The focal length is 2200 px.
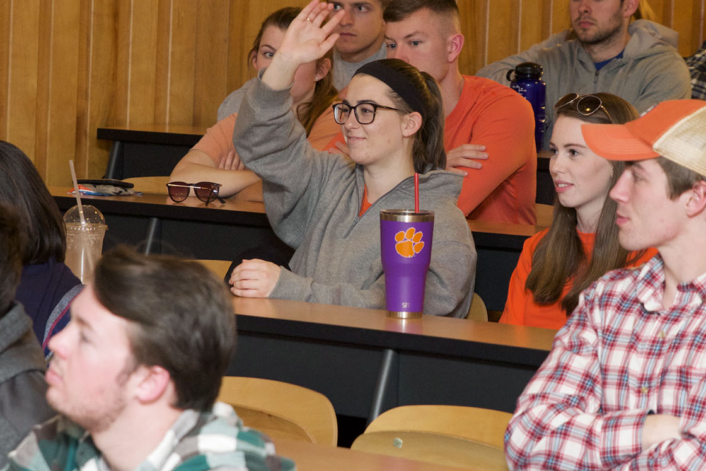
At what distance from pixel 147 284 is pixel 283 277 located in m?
2.88

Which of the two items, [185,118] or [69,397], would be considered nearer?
[69,397]

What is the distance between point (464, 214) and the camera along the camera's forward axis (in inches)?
265

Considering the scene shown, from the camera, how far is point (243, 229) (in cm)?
688

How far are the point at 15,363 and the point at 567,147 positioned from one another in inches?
87.6

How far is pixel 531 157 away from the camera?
7.09m

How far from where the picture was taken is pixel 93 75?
9.21m

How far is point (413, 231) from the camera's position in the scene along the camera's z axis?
15.1 ft

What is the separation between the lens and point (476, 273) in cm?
623

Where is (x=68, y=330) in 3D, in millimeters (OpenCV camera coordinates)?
(-322, 107, 2482)

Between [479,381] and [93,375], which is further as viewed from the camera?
[479,381]

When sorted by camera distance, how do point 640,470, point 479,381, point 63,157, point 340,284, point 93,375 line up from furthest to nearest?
point 63,157, point 340,284, point 479,381, point 640,470, point 93,375

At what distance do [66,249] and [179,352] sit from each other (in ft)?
9.42

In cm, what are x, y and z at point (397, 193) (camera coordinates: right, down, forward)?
(11, -11, 562)

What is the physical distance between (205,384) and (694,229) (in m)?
1.21

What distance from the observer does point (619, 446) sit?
3208 millimetres

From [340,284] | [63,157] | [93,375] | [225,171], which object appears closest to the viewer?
[93,375]

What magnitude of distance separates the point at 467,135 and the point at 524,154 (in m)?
0.30

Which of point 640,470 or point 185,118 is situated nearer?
point 640,470

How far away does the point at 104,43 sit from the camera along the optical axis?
9260 mm

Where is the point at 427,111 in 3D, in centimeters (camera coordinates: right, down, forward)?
(20, -32, 575)

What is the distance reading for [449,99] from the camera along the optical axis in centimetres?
738

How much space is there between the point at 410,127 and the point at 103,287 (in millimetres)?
3287
